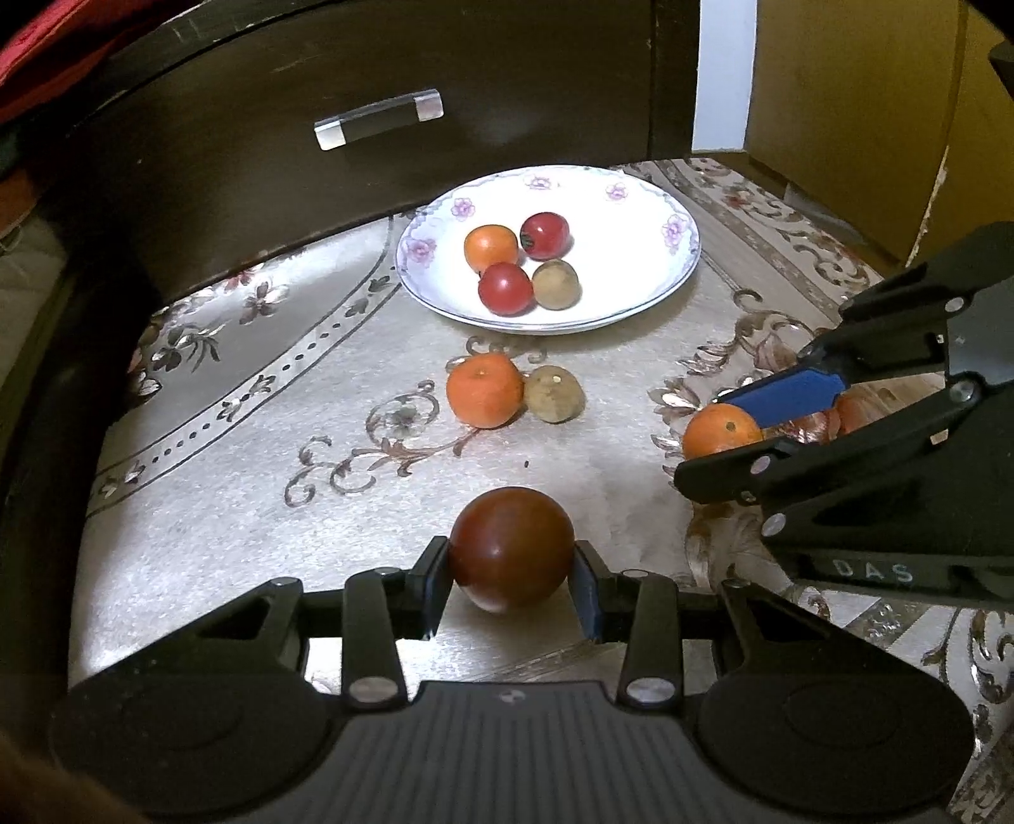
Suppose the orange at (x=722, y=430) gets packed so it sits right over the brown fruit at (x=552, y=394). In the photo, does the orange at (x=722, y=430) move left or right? left
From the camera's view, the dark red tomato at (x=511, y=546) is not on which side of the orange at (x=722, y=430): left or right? right
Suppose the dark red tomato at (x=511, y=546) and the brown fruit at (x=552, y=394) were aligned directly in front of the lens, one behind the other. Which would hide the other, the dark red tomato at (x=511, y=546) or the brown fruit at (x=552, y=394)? the dark red tomato
